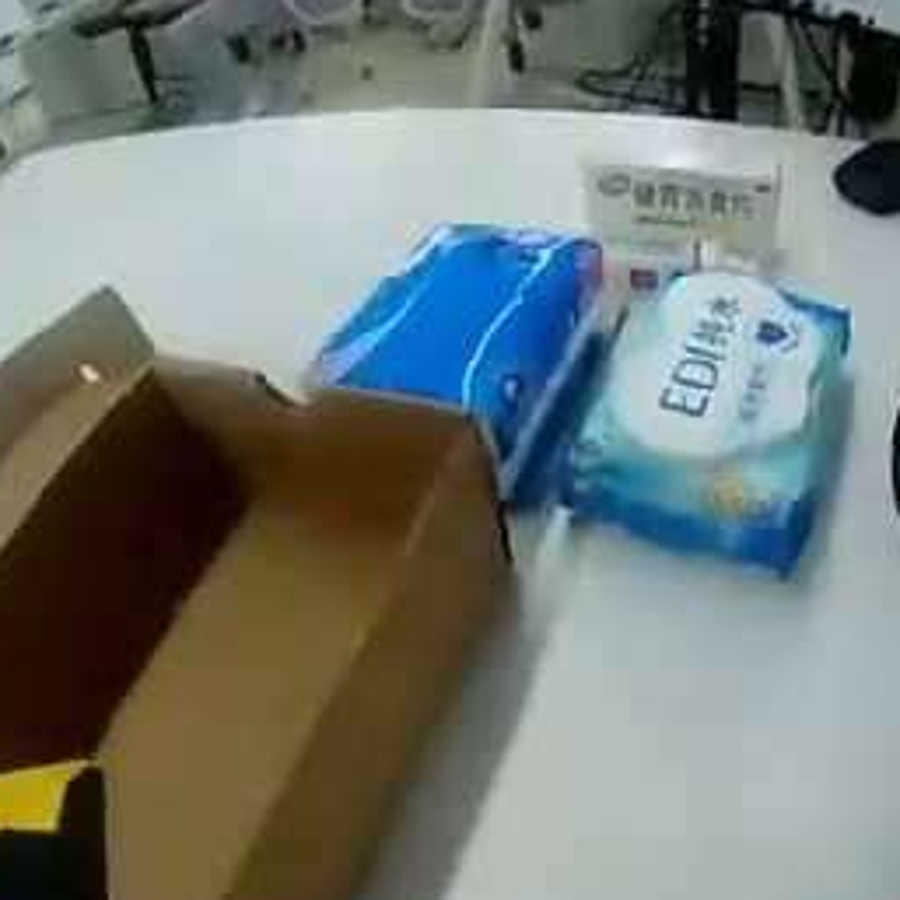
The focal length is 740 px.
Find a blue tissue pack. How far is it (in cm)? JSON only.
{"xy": [709, 453], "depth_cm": 26.3}
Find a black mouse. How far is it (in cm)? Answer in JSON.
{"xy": [887, 180], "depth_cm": 45.4}
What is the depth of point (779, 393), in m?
0.275
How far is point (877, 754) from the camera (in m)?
0.231
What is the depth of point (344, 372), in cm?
30.6
